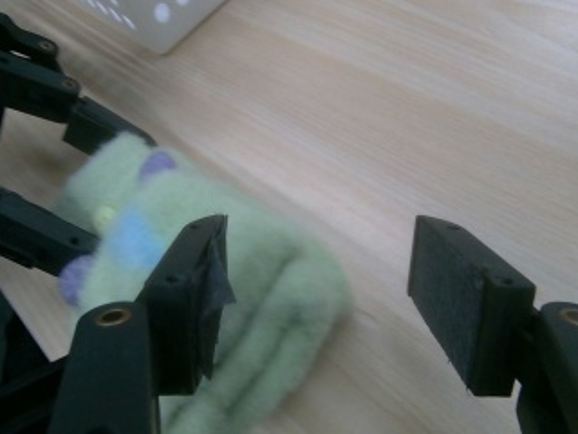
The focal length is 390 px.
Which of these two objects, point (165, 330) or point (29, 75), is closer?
point (165, 330)

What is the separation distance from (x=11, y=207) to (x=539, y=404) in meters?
0.15

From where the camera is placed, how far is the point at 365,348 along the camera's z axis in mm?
133

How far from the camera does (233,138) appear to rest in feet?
0.62

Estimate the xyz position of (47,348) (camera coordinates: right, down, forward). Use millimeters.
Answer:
(-102, 55, 163)

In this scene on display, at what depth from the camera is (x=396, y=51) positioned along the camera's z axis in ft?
0.62

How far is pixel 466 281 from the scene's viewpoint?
0.08 meters

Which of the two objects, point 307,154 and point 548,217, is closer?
point 548,217

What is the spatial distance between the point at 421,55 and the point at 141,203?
14.6 centimetres

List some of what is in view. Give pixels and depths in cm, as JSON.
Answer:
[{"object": "mitten", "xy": [262, 299], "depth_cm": 12.3}]

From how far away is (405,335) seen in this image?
0.433 ft

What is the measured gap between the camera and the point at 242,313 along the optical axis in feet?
0.38

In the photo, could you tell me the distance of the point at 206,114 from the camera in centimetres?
20.1

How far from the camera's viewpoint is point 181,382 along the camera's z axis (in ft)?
0.23

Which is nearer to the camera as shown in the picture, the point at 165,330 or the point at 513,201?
the point at 165,330

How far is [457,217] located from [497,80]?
68mm

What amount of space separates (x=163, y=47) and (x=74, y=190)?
4.74 inches

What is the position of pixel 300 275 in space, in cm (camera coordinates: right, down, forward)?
(0.4, 1.9, 12.6)
